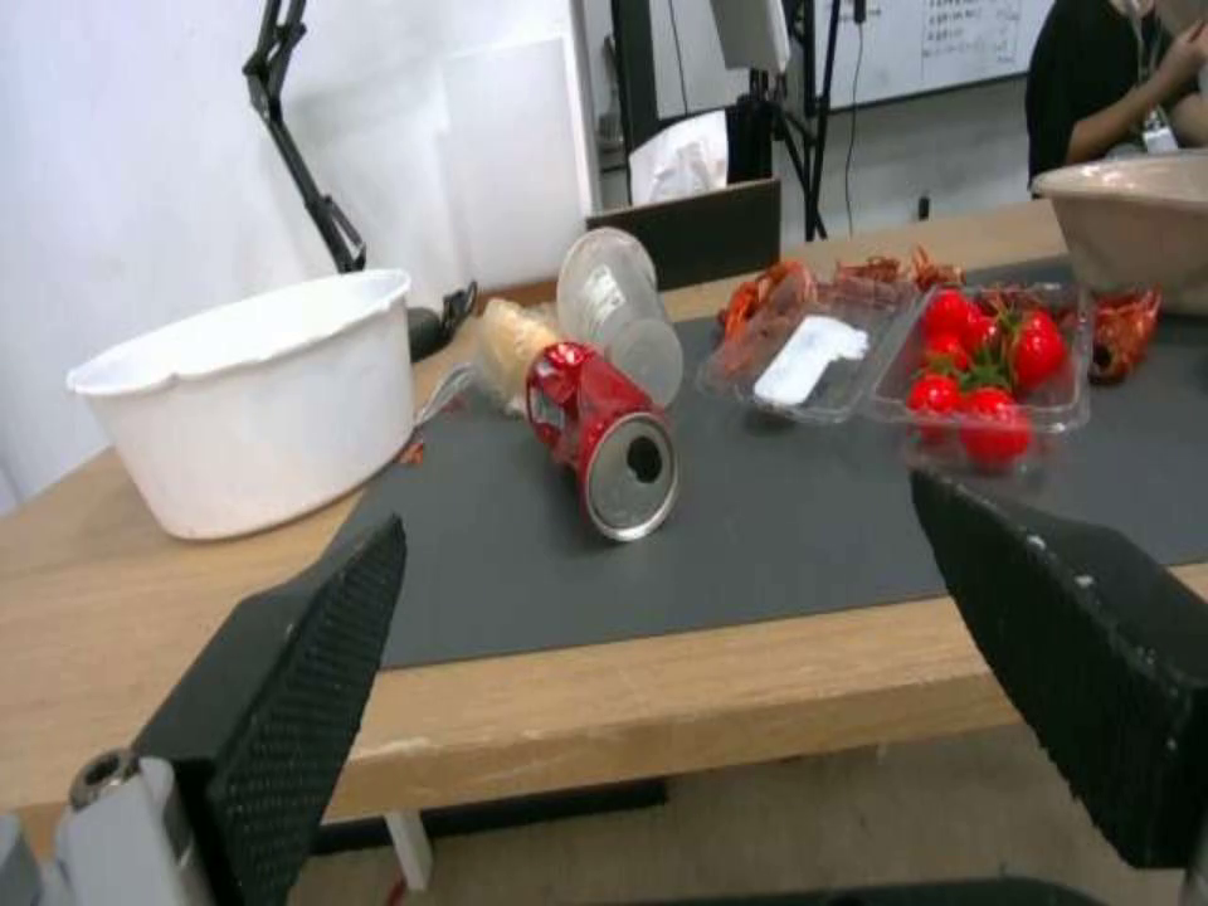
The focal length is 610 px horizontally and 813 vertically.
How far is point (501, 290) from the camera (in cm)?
79.5
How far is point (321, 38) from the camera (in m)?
0.759
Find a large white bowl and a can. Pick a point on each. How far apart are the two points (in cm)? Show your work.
Large white bowl: pixel (258, 407), depth ~ 37.2 cm
Can: pixel (593, 417), depth ~ 30.9 cm
Gap in the image plane ~ 20.5 cm
Depth gap = 37.2 - 30.9 = 6.3 cm
Total distance = sqrt(gap in the image plane**2 + depth gap**2) = sqrt(20.5**2 + 6.3**2) = 21.4 cm
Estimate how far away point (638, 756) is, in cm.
23.0
